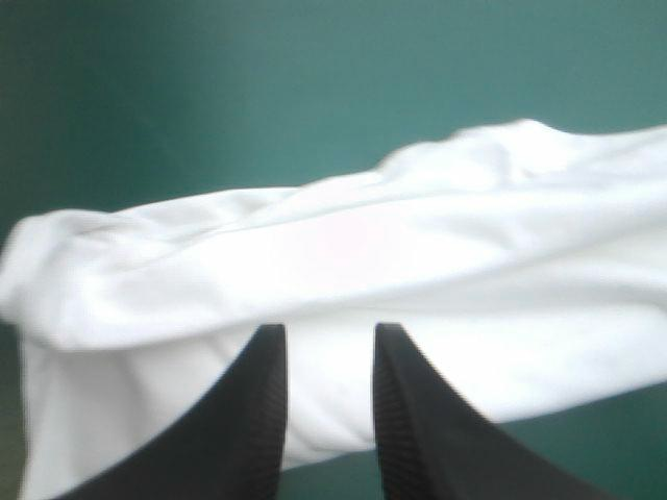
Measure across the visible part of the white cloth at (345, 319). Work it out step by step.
Actual size: about 13.0 cm
Edges: (318, 182), (371, 446)
Size in pixels = sqrt((371 - 318)^2 + (446 - 182)^2) = 269 px
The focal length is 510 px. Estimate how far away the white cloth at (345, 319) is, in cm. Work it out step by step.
Depth = focal length * actual size / size in pixels = 510 * 13.0 / 269 = 24.6 cm
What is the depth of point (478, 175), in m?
0.274
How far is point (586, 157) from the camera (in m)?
0.284
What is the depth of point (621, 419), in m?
0.267
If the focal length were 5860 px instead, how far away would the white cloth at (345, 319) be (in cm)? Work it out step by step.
Depth = focal length * actual size / size in pixels = 5860 * 13.0 / 269 = 283.2 cm
